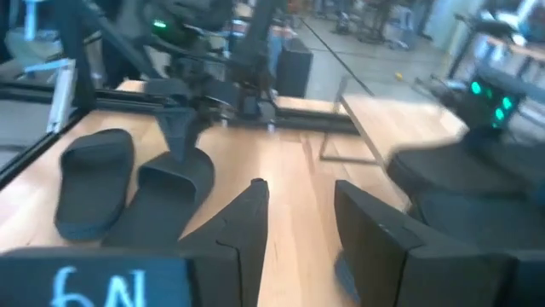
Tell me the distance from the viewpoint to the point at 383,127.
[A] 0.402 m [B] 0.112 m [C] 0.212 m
A
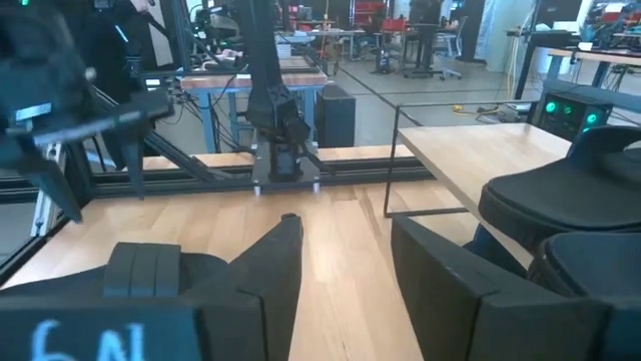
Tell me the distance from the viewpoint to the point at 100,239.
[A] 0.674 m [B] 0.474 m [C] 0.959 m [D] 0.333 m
B
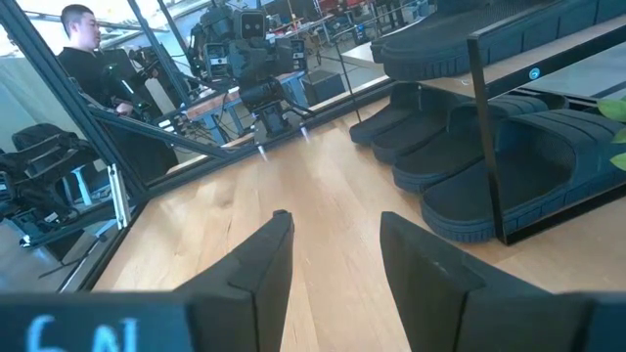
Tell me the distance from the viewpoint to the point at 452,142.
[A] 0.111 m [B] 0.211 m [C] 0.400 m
C
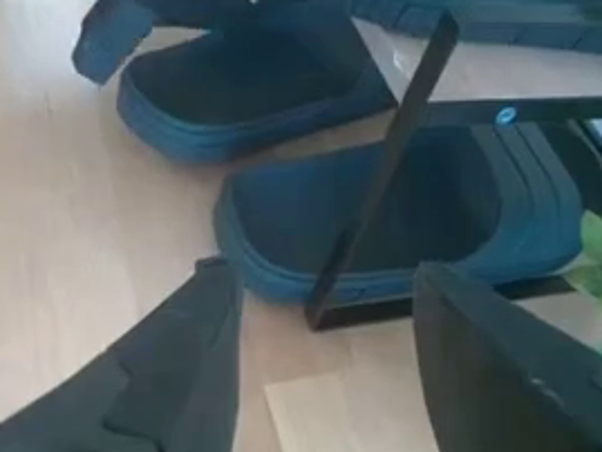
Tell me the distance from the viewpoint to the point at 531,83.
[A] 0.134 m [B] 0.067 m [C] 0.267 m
C
